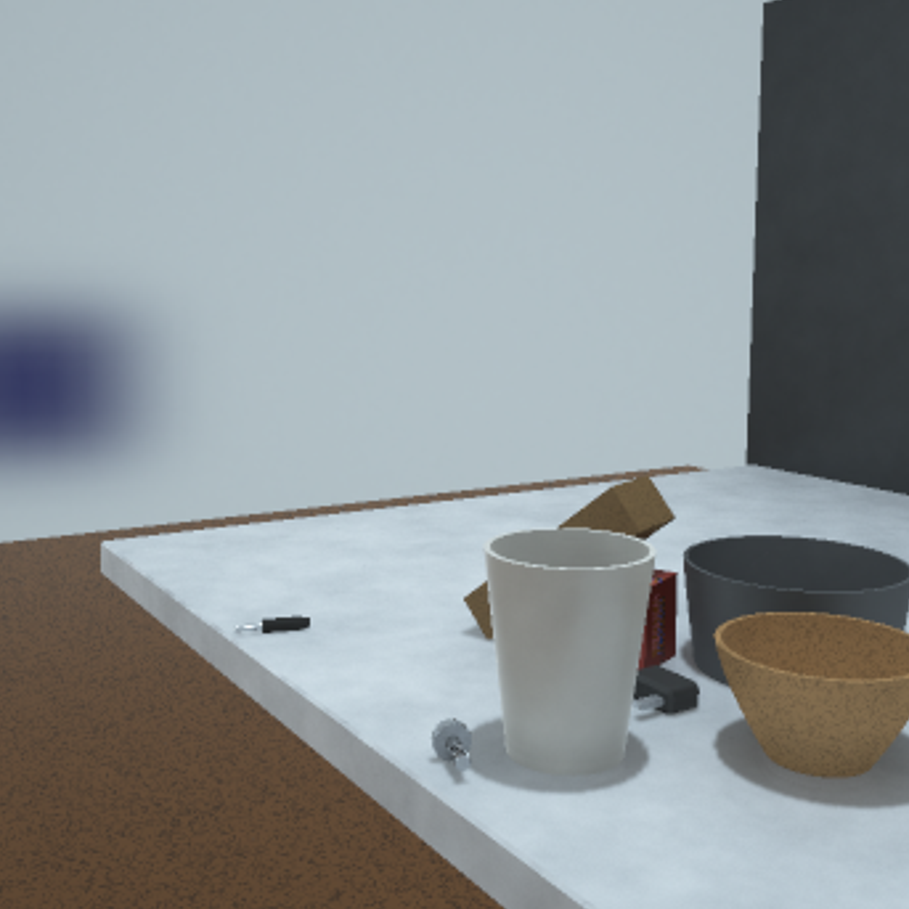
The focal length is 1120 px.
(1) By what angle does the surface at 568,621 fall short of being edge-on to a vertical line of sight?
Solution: 7 deg
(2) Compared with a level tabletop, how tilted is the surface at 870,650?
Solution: 70 deg
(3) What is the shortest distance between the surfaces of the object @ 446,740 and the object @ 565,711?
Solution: 17 mm
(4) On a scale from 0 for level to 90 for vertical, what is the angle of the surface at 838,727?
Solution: 65 deg
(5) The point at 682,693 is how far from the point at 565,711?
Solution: 108 mm
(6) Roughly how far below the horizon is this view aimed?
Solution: 9 deg
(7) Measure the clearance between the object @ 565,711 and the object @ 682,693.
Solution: 25 mm
